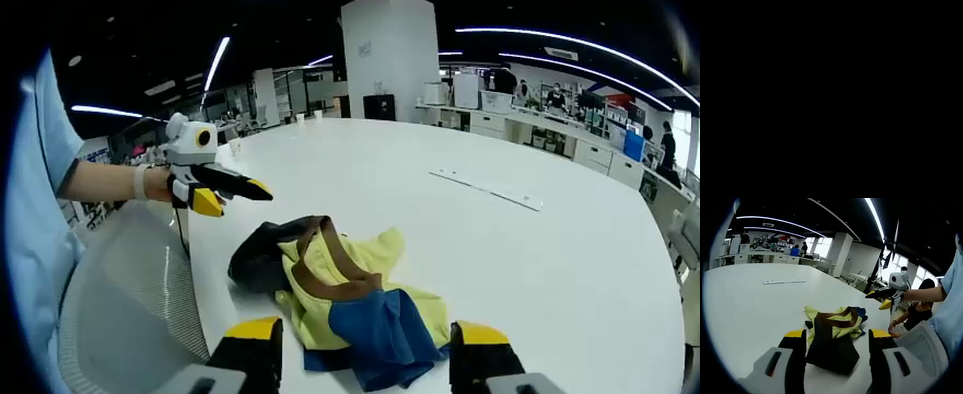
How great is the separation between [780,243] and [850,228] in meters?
4.546

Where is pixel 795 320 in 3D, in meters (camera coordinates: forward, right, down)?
(0.234, -0.126, 0.081)

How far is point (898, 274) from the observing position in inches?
10.90

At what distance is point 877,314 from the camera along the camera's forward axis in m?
0.455

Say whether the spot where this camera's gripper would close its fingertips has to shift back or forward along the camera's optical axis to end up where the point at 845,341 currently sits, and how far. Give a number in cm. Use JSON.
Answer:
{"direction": "forward", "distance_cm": 6.9}

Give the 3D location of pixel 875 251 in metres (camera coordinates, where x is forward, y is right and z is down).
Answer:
(4.225, 2.259, -2.437)

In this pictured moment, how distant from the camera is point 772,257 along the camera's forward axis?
1.730 metres

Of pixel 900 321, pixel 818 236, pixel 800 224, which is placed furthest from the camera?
pixel 818 236

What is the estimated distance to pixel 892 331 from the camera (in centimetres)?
70.3

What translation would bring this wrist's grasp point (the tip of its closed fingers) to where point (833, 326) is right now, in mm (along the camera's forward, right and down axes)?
(78, -5, 30)

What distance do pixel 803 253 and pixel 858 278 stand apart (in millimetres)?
1869

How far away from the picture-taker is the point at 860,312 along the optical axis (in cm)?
30.0

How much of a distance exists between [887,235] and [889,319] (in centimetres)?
376.4

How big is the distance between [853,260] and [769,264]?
4933 mm

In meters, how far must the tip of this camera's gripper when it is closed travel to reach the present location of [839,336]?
0.085

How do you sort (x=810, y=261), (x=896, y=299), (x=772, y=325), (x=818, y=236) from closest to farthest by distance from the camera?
1. (x=772, y=325)
2. (x=896, y=299)
3. (x=810, y=261)
4. (x=818, y=236)

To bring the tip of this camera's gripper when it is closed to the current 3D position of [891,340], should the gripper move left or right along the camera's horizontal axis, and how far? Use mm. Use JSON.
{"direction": "right", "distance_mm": 64}

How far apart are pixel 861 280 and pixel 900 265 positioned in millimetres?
3298

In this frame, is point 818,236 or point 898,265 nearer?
point 898,265

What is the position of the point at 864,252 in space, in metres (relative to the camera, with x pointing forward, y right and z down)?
(4.548, 1.657, -2.425)

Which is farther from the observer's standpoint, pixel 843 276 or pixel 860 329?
pixel 843 276

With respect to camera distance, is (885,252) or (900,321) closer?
(900,321)

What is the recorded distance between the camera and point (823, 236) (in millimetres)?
5153

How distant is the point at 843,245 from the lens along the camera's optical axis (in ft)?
13.124

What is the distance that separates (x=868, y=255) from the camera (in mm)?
4461

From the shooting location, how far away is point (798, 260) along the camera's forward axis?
2255 millimetres

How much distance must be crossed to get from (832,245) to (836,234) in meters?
0.759
